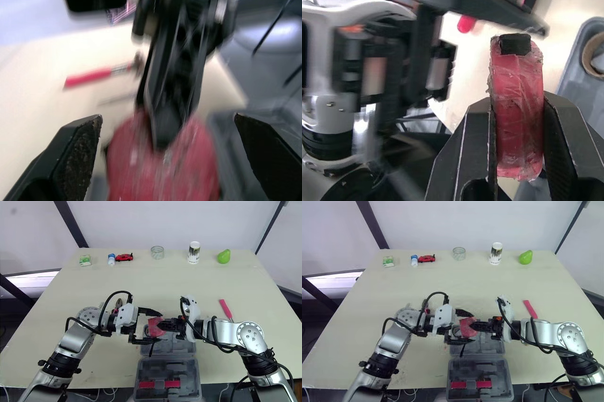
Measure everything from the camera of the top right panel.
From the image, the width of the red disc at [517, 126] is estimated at 17 mm.
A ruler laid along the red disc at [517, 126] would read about 51 mm.
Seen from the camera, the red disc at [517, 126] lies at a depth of 83 mm.
